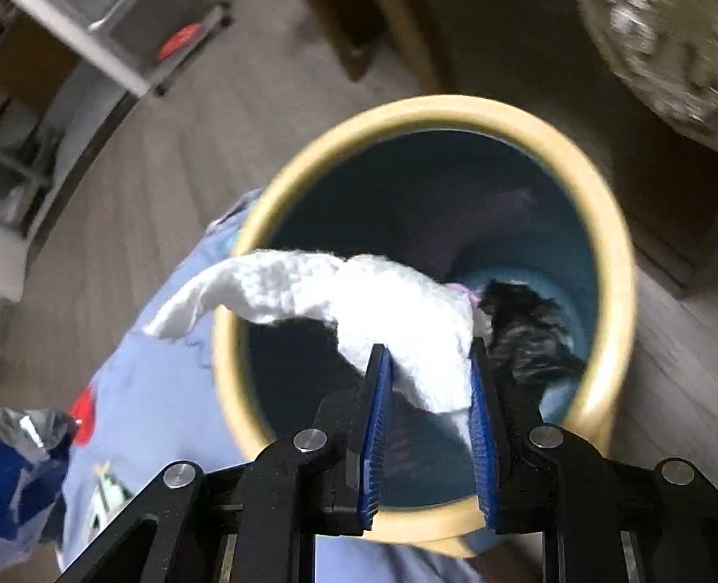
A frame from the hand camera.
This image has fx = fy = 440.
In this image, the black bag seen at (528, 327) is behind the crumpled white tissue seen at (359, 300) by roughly 240 millimeters.
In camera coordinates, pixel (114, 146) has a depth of 1289 millimeters.
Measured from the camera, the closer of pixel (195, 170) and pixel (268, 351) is pixel (268, 351).
